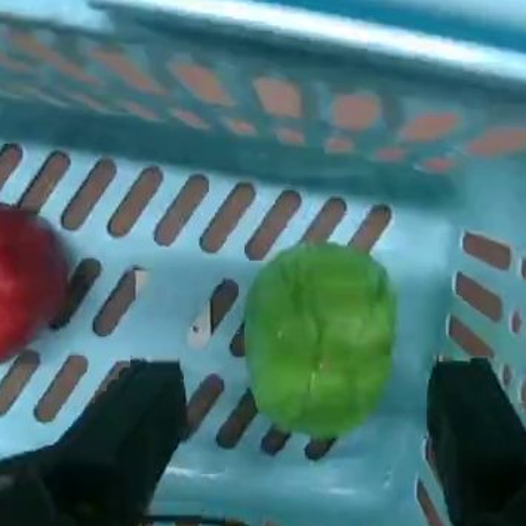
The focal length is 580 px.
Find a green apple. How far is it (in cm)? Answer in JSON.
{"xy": [319, 340], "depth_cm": 20.6}
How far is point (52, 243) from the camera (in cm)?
24.8
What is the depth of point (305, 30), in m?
0.10
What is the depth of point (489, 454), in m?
0.10
